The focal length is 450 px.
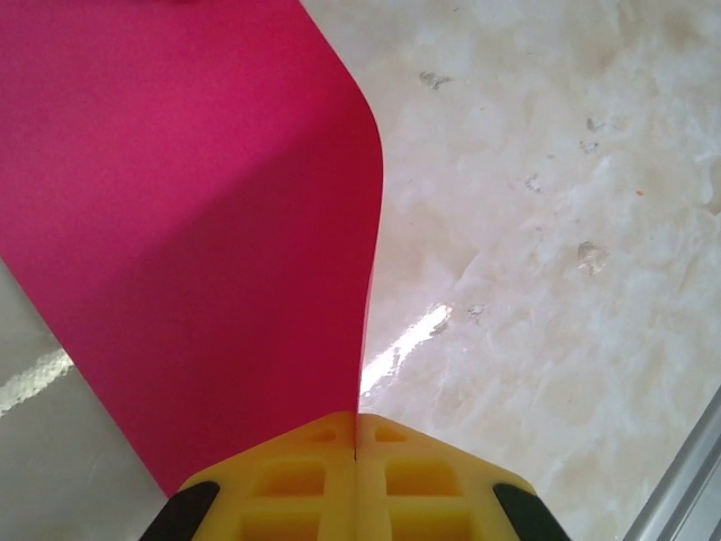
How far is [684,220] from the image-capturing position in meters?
0.21

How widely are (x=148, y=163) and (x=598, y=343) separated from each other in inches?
6.96

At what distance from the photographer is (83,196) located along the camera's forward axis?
0.11 m

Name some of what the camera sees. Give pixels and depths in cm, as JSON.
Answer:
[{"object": "tabletop", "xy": [563, 225], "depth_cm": 17.5}]

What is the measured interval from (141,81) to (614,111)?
186 millimetres

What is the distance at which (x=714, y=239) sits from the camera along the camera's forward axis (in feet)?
0.71

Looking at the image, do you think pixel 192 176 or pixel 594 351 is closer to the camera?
pixel 192 176

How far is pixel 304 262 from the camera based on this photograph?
5.13 inches

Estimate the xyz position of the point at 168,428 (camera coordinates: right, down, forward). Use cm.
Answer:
(-4.7, 3.9, 11.2)

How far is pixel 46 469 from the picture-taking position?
0.10m

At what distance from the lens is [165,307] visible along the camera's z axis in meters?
0.11

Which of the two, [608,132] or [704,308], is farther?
[704,308]

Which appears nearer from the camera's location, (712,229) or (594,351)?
(594,351)

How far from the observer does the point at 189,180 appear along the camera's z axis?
11.7 centimetres

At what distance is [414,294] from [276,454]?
0.274ft

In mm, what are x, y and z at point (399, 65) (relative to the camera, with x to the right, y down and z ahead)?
(15, -69, 147)

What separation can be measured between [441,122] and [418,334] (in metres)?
0.07

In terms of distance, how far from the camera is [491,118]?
0.532 ft
